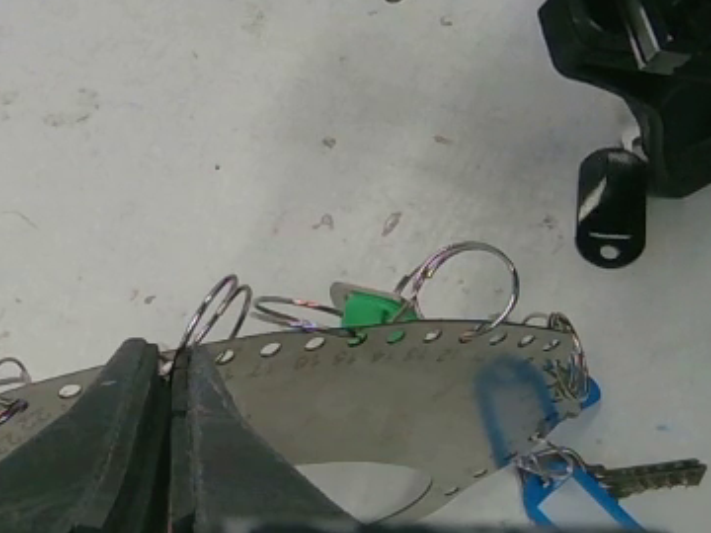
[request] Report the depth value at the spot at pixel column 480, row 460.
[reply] 252 mm
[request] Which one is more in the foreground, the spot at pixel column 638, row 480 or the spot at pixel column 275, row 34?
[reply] the spot at pixel column 638, row 480
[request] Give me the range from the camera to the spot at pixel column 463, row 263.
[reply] 311 mm
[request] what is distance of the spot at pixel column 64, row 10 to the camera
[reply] 386 mm
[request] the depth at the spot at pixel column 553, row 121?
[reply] 340 mm
